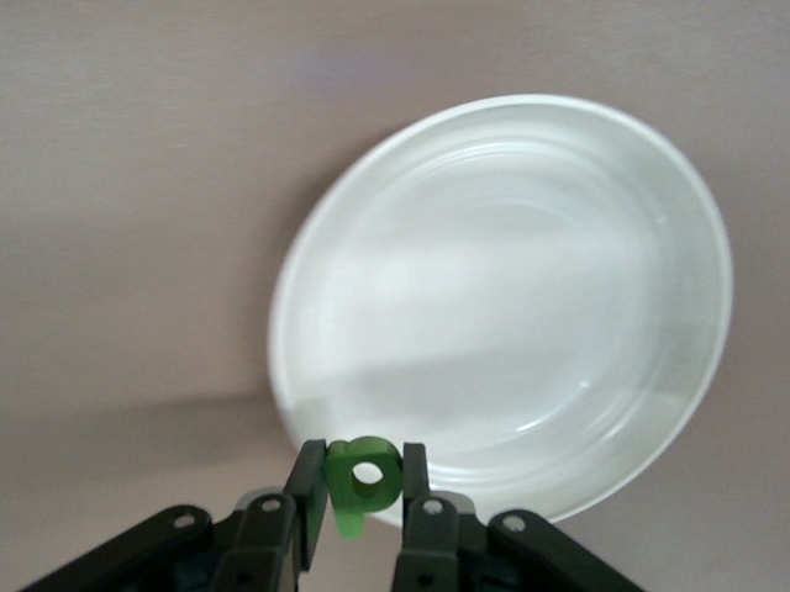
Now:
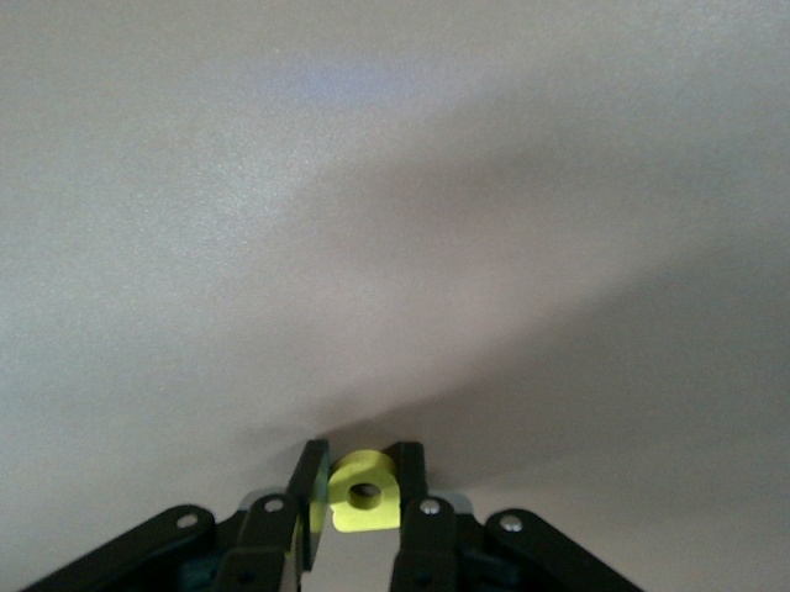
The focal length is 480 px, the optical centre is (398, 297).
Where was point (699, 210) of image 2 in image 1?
[87, 177]
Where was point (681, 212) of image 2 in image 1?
[74, 174]
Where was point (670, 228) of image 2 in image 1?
[64, 184]
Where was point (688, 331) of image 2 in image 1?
[76, 264]
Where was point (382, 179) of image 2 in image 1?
out of view
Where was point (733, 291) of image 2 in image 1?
[111, 244]
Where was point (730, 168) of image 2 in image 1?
[111, 153]
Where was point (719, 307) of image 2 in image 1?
[100, 253]
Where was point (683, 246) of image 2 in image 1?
[74, 200]
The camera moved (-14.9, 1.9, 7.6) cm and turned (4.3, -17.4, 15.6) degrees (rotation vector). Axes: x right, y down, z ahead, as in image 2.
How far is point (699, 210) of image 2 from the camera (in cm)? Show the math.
In image 1: (87, 177)
Lens distortion: small
Without the rotation = (87, 177) rotated by (-4.3, 17.4, -15.6) degrees = (253, 285)
Disparity in x = 253 − 699 = -446 px
Pixels from centre = 253 − 398 = -145 px
Depth = (focal length × move right − pixels from centre × move ahead) / disparity = (480 × (-14.9) − (-145) × 7.6) / (-446) = (-7152 − (-1102)) / (-446) = -6050 / (-446) = 13.6 cm
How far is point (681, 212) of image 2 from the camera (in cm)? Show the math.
In image 1: (74, 174)
Lens distortion: small
Without the rotation = (74, 174) rotated by (-4.3, 17.4, -15.6) degrees = (243, 286)
Disparity in x = 243 − 681 = -438 px
Pixels from centre = 243 − 398 = -155 px
Depth = (focal length × move right − pixels from centre × move ahead) / disparity = (480 × (-14.9) − (-155) × 7.6) / (-438) = (-7152 − (-1178)) / (-438) = -5974 / (-438) = 13.6 cm
